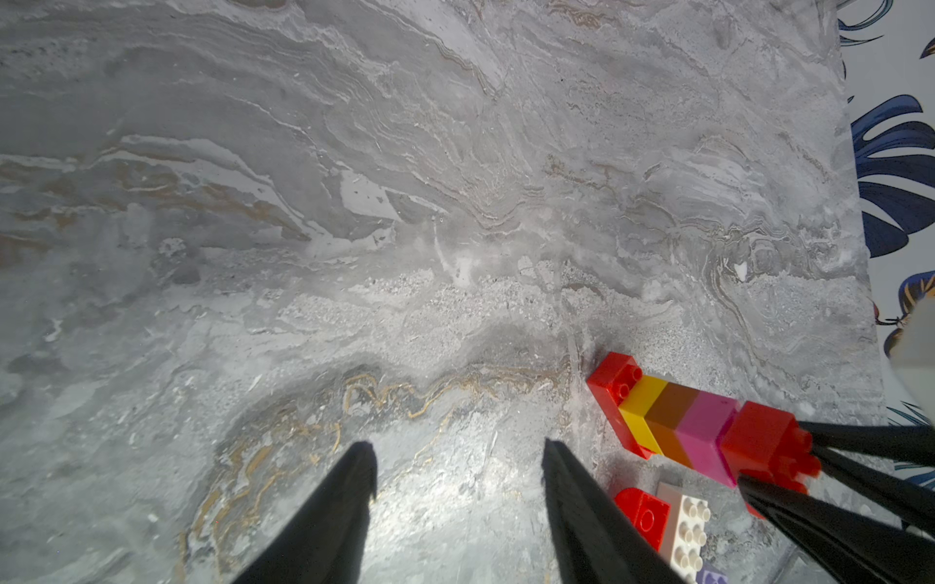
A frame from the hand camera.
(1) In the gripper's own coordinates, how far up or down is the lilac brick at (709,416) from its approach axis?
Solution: down 63 mm
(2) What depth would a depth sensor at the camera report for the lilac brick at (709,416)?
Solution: roughly 187 mm
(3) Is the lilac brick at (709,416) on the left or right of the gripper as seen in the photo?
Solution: right
